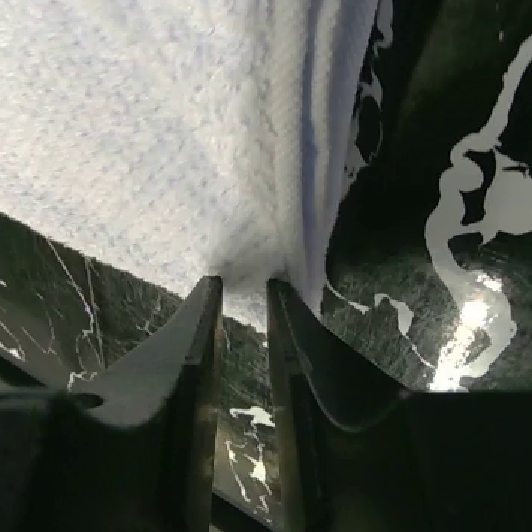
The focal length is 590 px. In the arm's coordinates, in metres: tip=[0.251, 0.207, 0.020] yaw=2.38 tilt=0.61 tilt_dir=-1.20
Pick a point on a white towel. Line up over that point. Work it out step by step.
White towel: pixel (111, 41)
Where the gripper would land: (246, 288)
Offset right in the image ~ -0.037 m
Offset up in the image ~ 0.057 m
Image right, in the arm's axes = (cos(yaw), sin(yaw)) = (cos(2.38), sin(2.38)) = (-0.724, 0.690)
Image up, in the arm's axes = (-sin(yaw), cos(yaw)) = (-0.690, -0.724)
Move = offset right * image right + offset up * image up = -0.037 * (-0.724, 0.690) + 0.057 * (-0.690, -0.724) = (-0.013, -0.067) m
Goal = tip + move = (0.251, 0.207) + (-0.013, -0.067) = (0.238, 0.140) m
Length of the move = sqrt((-0.013)**2 + (-0.067)**2) = 0.068 m
Lined up to begin with (within 0.02 m)? 0.068 >= 0.02, so no
